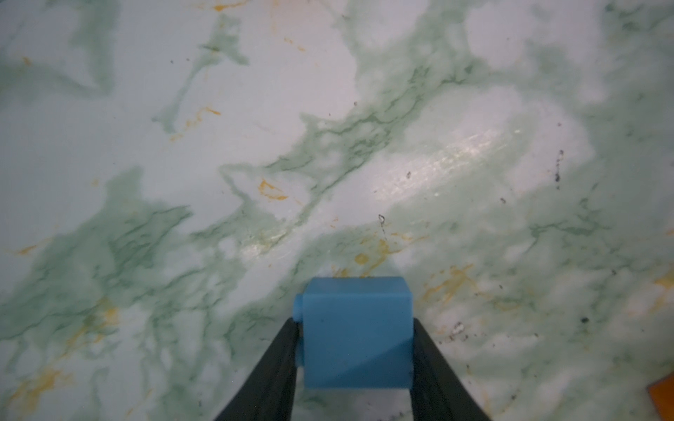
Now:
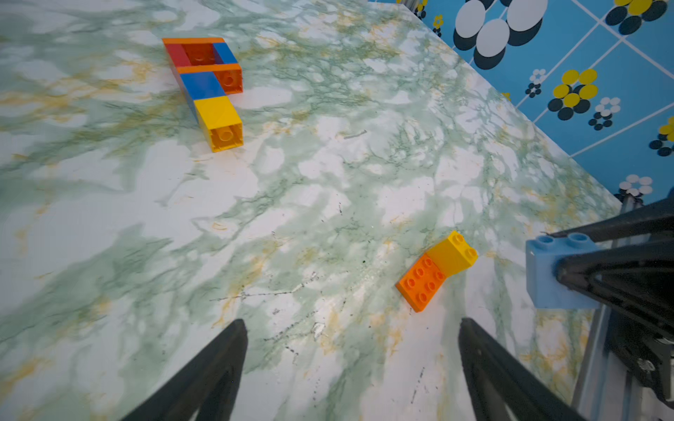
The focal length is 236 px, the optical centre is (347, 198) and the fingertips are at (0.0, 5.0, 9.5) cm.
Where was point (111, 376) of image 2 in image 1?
[140, 416]
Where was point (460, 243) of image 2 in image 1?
out of view
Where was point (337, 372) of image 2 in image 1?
out of view
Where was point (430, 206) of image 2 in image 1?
out of view
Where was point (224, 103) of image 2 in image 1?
out of view
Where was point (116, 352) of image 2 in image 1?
[140, 387]
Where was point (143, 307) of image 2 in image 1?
[164, 329]
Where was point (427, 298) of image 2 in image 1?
out of view
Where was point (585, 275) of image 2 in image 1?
out of view
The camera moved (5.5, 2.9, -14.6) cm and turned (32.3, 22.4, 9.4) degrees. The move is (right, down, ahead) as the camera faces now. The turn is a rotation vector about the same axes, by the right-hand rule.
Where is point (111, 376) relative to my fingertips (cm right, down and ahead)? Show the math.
In image 1: (140, 416)
Lens distortion: small
With the camera's turn undone = (140, 416) rotated by (-32.3, -22.4, -9.4) degrees = (7262, -10491)
Shift in y = -10491 − 376 = -10867 px
Pixels from centre = -10491 − 198 = -10689 px
Depth = (focal length × move down − pixels from centre × move ahead) / shift = (236 × 2.9 − (-10689) × (-14.6)) / (-10867) = (684.4 − 156059.4) / (-10867) = -155375 / (-10867) = 14.3 cm
Right of the camera ≈ -14.4 cm
Down from the camera ≈ 10.2 cm
From the fingertips = (right, down, depth) − fingertips = (-14.4, 10.2, 14.3) − (0.0, 5.0, 9.5) = (-14.4, 5.2, 4.8) cm
Is that point where the fingertips would close? no
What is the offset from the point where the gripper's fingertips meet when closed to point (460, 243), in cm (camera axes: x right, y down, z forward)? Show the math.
In image 1: out of view, so can't triangulate
Estimated depth ≈ 22.5 cm
Right of the camera ≈ 10.7 cm
Down from the camera ≈ 4.1 cm
From the fingertips = (right, down, depth) − fingertips = (10.7, 4.1, 22.5) − (0.0, 5.0, 9.5) = (10.7, -0.9, 13.0) cm
Is that point where the fingertips would close? no
